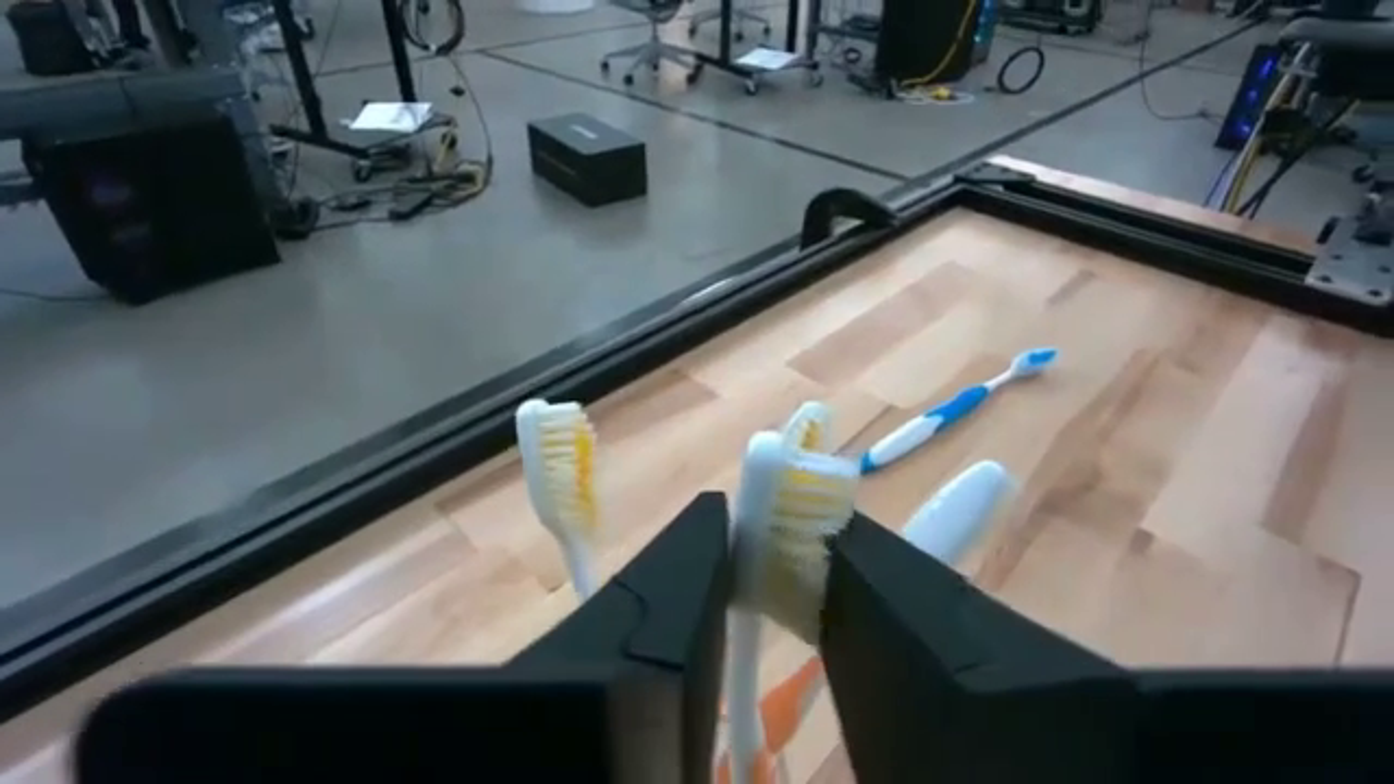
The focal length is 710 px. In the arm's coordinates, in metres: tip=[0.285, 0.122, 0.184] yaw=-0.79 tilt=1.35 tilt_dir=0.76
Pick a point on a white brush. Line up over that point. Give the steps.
White brush: pixel (761, 512)
Going straight down, the gripper lands at: (768, 521)
Gap right in the image ≈ -0.003 m
Gap up in the image ≈ -0.007 m
Image right, in the arm's axes = (cos(yaw), sin(yaw)) = (cos(-0.79), sin(-0.79)) = (0.704, -0.710)
Image up, in the arm's axes = (-sin(yaw), cos(yaw)) = (0.710, 0.704)
Move = gap right · image right + gap up · image up = -0.003 · (0.704, -0.710) + (-0.007) · (0.710, 0.704) = (-0.007, -0.003) m
Target = tip + move = (0.285, 0.122) + (-0.007, -0.003) = (0.278, 0.119) m
Length of the move = √((-0.007)² + (-0.003)²) = 0.008 m
Lined up already (within 0.02 m)? 0.008 < 0.02, so yes
